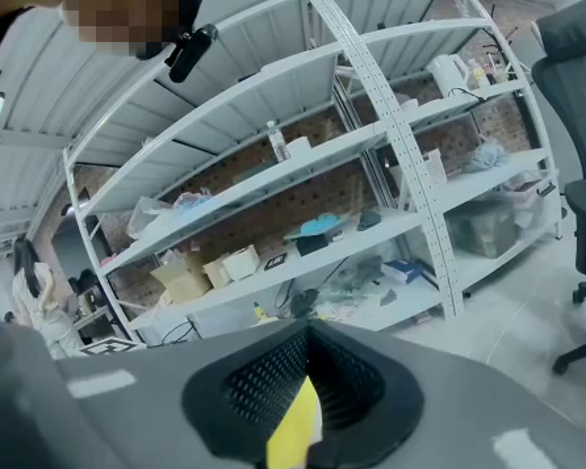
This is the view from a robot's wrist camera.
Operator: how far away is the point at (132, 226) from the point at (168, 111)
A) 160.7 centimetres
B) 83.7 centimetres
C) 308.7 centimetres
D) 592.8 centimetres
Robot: B
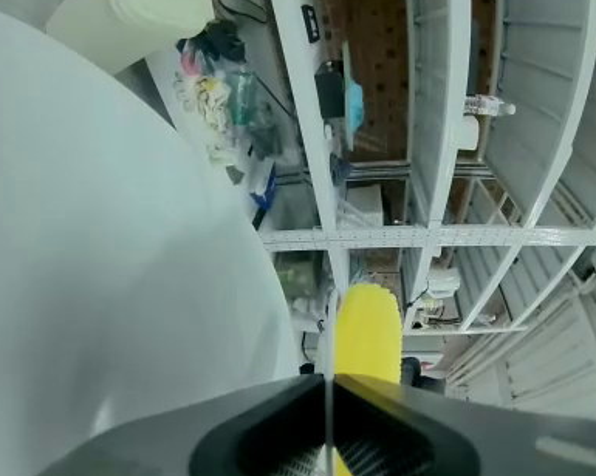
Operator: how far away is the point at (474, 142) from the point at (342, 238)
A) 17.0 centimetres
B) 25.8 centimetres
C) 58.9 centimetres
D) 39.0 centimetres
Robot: C
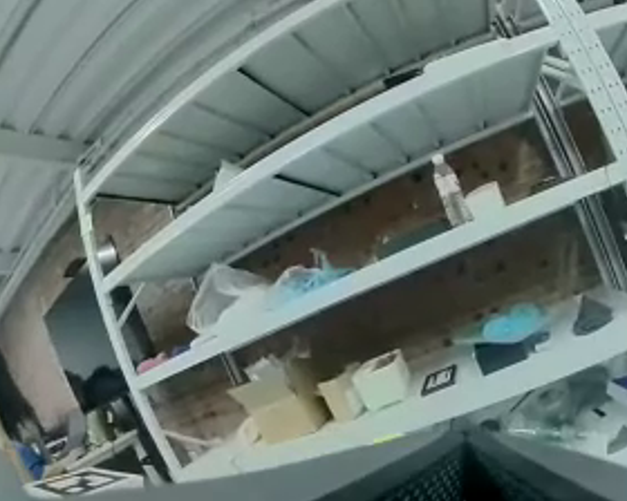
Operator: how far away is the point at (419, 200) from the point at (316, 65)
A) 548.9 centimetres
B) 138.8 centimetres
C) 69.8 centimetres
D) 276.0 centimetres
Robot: C
